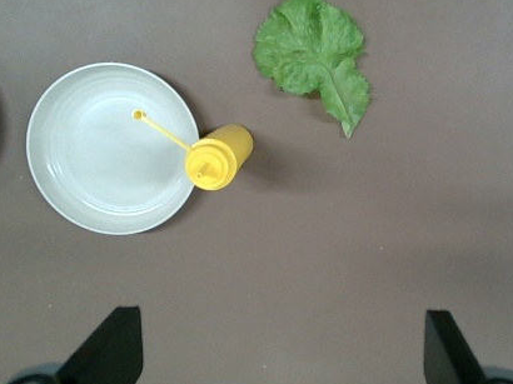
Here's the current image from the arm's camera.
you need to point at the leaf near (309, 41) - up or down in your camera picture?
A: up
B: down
A: up

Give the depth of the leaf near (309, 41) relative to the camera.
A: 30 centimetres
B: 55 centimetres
B: 55 centimetres

